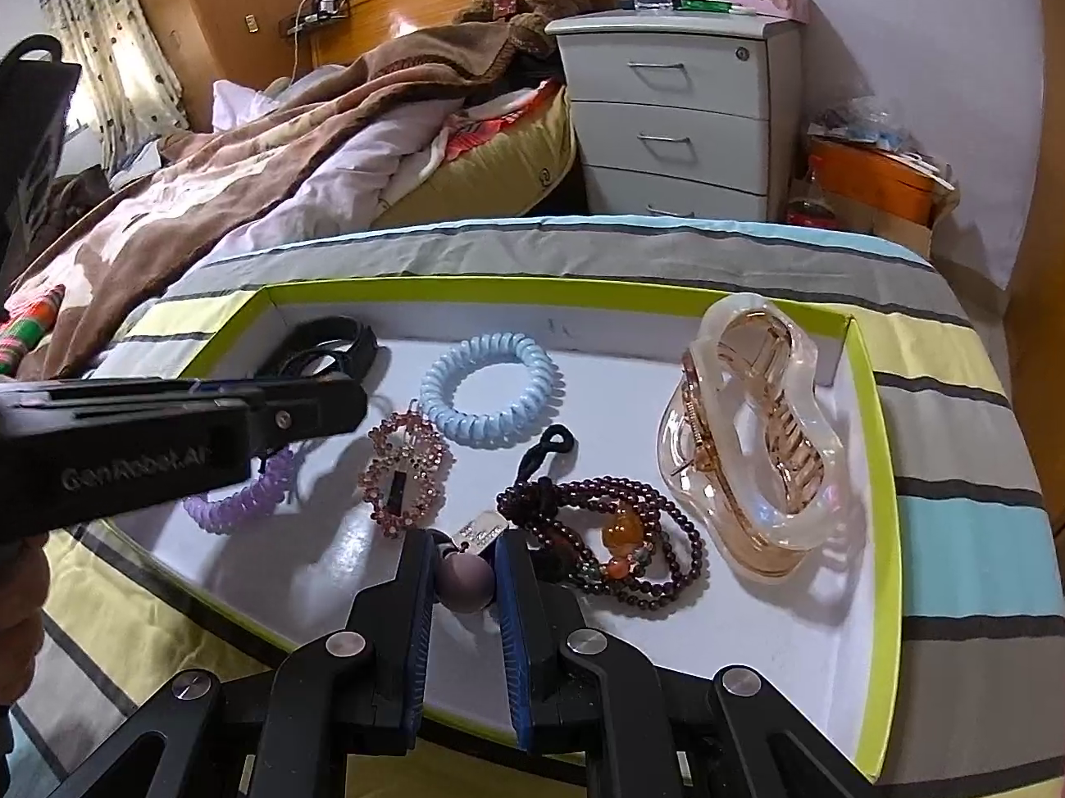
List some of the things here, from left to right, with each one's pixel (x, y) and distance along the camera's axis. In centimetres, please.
- brown blanket: [216, 184]; 91.7 cm
- blue spiral hair tie: [509, 426]; 17.6 cm
- gray drawer cabinet: [675, 114]; 68.7 cm
- white green tray: [828, 637]; 10.3 cm

